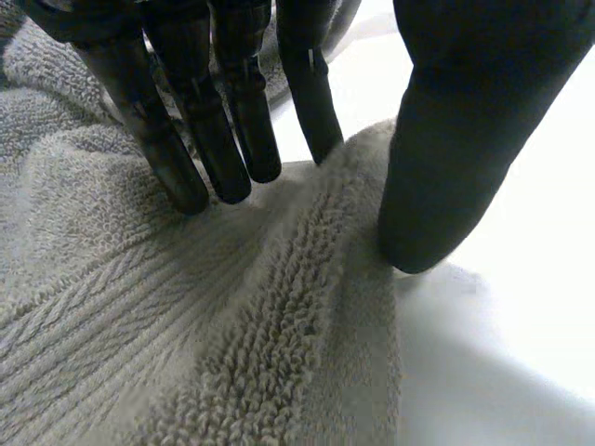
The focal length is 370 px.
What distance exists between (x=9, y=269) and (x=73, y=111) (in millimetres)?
96

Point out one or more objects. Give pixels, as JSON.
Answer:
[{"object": "towel", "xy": [186, 324]}]

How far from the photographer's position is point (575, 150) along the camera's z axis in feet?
0.573

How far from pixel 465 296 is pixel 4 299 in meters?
0.153

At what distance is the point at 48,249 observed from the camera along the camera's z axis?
0.115 meters

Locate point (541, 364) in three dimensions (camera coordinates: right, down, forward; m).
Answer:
(0.082, 0.047, 0.122)

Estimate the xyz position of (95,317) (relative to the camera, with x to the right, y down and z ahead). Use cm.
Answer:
(-5.9, 2.7, 10.5)

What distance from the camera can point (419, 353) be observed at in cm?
13.3

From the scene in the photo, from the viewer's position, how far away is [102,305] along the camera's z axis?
0.352ft

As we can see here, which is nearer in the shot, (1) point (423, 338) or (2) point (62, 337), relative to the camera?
(2) point (62, 337)

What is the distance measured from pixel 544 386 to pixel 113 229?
149 mm

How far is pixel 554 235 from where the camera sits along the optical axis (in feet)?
0.493

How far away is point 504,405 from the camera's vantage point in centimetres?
11.7

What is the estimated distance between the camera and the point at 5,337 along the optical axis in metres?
0.094

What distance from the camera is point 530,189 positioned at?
168 mm

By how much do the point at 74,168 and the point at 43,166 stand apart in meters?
0.016

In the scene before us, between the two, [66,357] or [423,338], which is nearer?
[66,357]

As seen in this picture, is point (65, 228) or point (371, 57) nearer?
point (65, 228)
